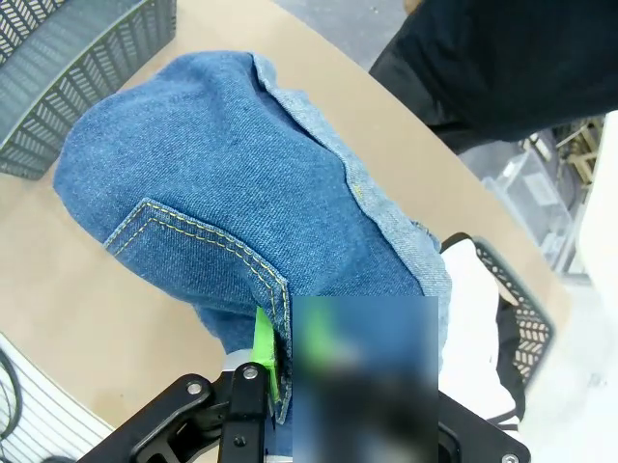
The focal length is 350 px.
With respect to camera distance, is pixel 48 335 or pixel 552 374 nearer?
pixel 48 335

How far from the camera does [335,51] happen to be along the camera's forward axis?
1.484 ft

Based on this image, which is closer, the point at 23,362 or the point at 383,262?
the point at 383,262

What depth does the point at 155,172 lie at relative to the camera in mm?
125

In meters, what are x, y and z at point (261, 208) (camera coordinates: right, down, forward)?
(-0.017, -0.011, 0.125)

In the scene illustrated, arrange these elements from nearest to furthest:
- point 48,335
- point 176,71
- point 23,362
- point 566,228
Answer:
point 176,71 < point 48,335 < point 23,362 < point 566,228

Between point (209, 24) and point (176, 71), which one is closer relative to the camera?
point (176, 71)

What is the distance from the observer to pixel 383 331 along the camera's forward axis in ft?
0.28

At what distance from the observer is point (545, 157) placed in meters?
1.71

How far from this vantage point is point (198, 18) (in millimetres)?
405

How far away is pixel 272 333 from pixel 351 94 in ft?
1.35

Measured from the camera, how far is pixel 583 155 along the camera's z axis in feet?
5.51

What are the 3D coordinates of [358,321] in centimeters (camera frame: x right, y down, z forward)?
(1.3, 2.1, 8.7)

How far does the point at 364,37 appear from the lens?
4.781 feet

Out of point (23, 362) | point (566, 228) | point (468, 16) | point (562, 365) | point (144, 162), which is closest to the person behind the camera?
point (144, 162)

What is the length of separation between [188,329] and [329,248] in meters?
0.32

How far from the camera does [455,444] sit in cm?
7.5

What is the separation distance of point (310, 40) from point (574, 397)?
1749 mm

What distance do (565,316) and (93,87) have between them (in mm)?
861

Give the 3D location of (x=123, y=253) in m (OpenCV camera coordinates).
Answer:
(-0.077, 0.006, 0.132)

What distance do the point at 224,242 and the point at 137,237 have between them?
0.04 meters

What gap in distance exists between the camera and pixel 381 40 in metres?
1.48
